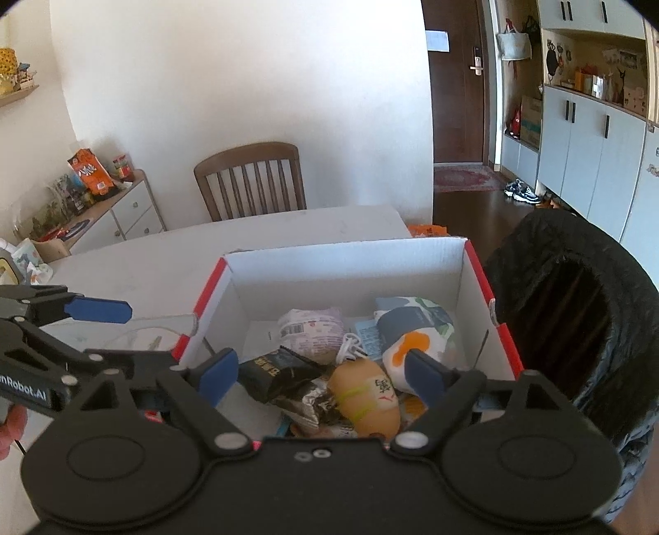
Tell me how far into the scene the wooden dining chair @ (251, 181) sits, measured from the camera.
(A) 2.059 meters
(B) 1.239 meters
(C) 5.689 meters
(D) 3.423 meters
(B)
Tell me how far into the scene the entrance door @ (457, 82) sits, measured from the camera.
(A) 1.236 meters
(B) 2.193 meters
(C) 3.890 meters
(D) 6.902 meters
(B)
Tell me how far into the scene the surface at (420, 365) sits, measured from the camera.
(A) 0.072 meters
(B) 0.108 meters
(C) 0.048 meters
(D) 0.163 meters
(B)
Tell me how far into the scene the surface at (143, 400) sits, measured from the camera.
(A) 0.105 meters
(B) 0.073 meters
(B)
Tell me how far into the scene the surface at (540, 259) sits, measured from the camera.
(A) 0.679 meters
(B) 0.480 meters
(B)
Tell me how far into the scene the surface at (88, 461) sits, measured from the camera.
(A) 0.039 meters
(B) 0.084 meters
(A)
